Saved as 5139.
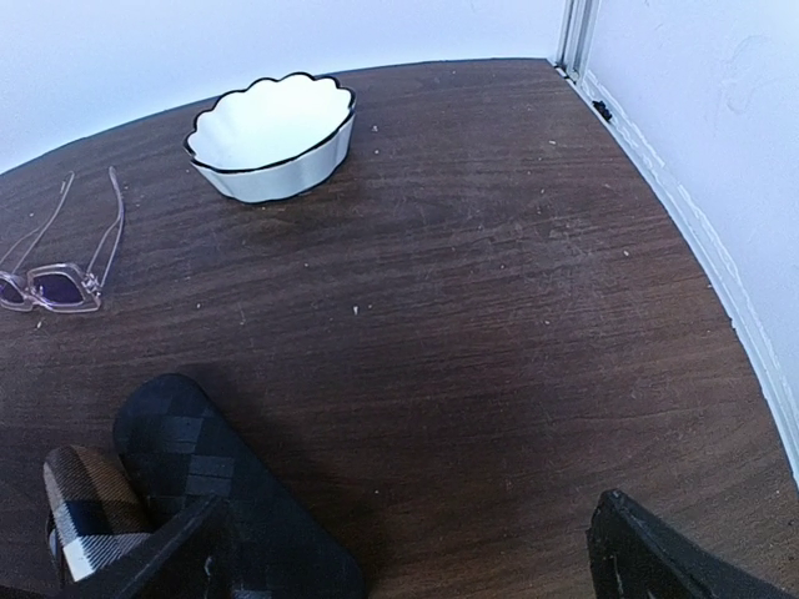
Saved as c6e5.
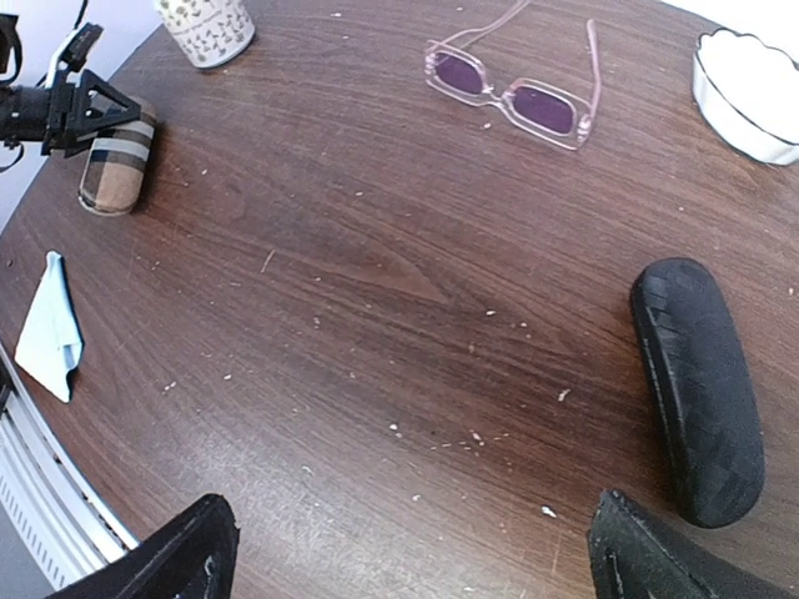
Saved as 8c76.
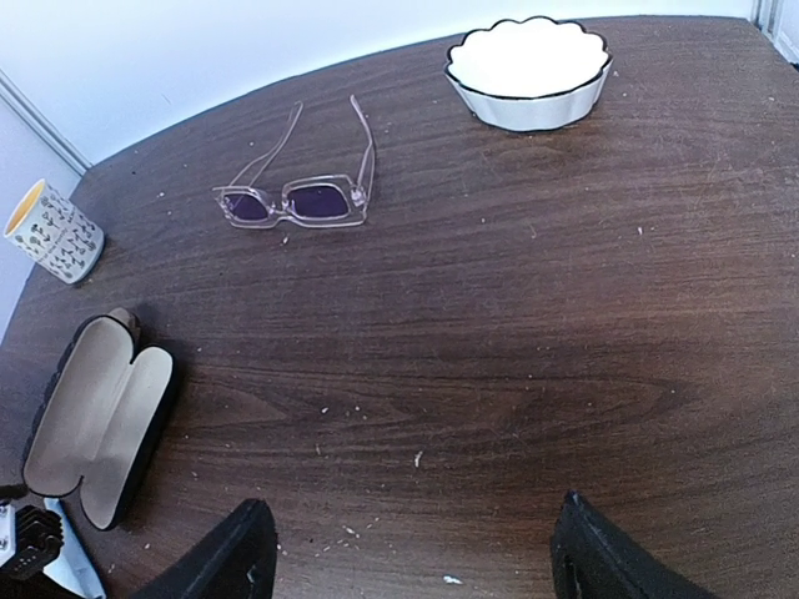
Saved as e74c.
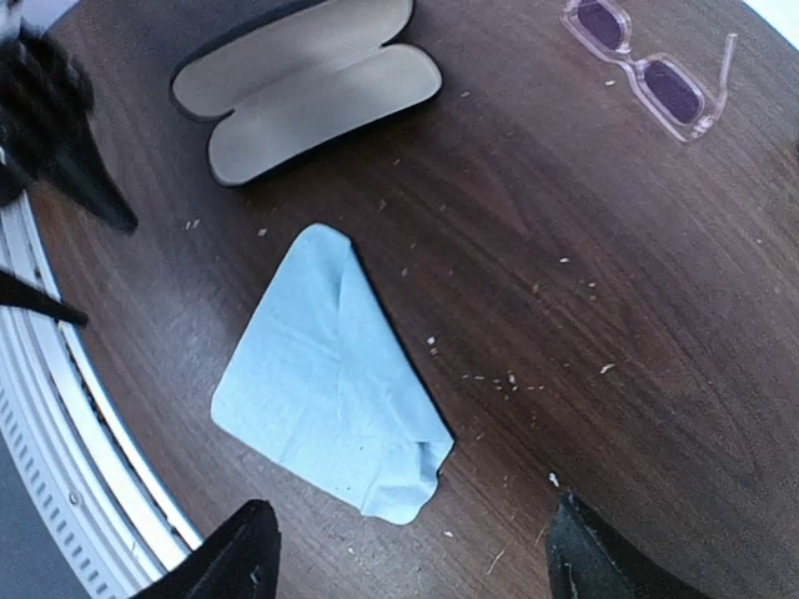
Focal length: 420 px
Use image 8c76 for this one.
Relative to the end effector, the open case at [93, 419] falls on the left.
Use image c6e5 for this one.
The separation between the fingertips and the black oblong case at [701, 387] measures 7.0 inches.
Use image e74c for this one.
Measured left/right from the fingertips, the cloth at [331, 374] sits 1.7 inches left.
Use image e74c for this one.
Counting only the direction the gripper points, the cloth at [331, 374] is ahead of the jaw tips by 5.1 inches.
